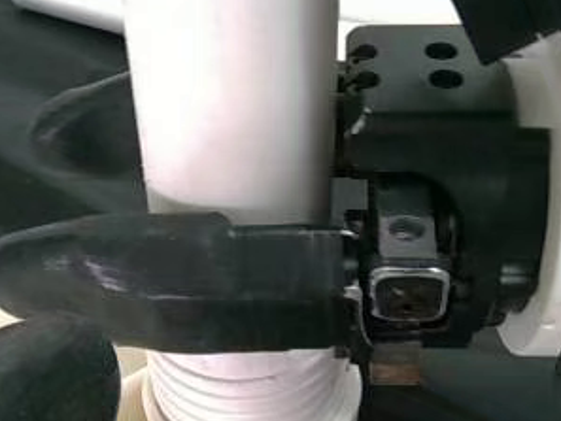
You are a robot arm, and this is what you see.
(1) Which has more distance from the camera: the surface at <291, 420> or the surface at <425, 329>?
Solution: The surface at <291, 420> lies farther out.
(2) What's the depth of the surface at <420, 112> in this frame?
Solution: About 13 centimeters from the camera.
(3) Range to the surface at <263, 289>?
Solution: About 13 centimeters.
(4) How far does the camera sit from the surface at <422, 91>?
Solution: That's 14 centimeters.
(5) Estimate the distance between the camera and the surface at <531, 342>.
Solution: 14 centimeters or so.
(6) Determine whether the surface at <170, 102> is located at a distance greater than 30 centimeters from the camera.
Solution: No.
